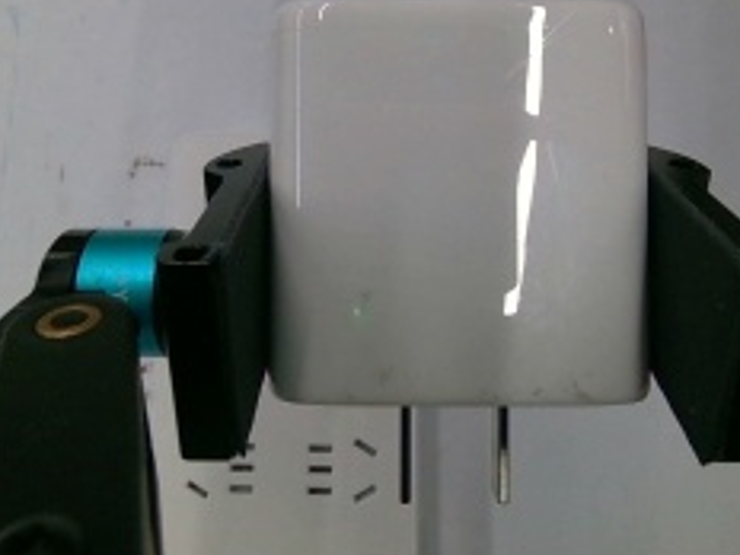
The physical width of the white cube-shaped charger comes out to 40 mm.
The camera is separated from the white cube-shaped charger by 75 mm.
